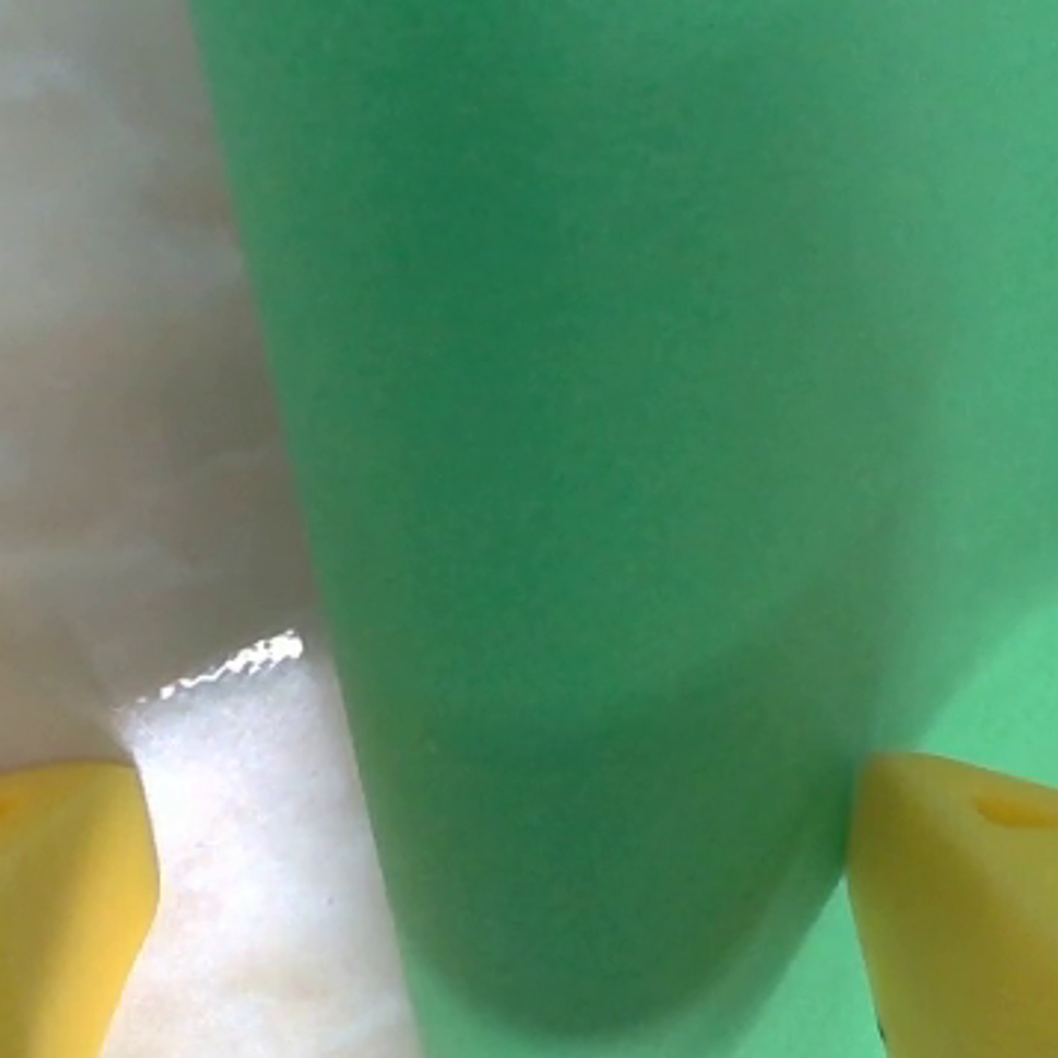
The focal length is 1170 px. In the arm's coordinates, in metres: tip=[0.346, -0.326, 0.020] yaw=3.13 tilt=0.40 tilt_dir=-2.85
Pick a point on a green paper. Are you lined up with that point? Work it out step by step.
Green paper: at (694, 28)
Spot straight below the gripper: (488, 796)
Offset right in the image ≈ 0.015 m
Offset up in the image ≈ 0.060 m
Image right, in the arm's axes = (cos(yaw), sin(yaw)) = (cos(3.13), sin(3.13)) = (-1.000, 0.012)
Image up, in the arm's axes = (-sin(yaw), cos(yaw)) = (-0.012, -1.000)
Move = offset right * image right + offset up * image up = 0.015 * (-1.000, 0.012) + 0.060 * (-0.012, -1.000) = (-0.016, -0.060) m
New position = tip + move = (0.346, -0.326) + (-0.016, -0.060) = (0.330, -0.386) m
Length of the move = sqrt((-0.016)^2 + (-0.060)^2) = 0.062 m
Lined up (within 0.02 m)? 0.062 >= 0.02, so no
